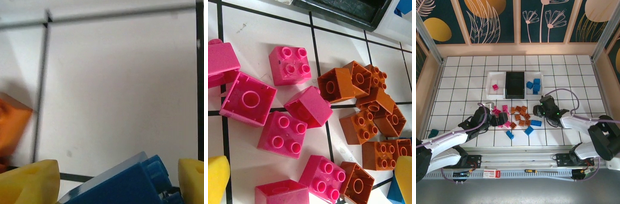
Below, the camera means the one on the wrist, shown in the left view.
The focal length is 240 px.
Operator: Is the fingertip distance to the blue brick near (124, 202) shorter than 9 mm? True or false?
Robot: false
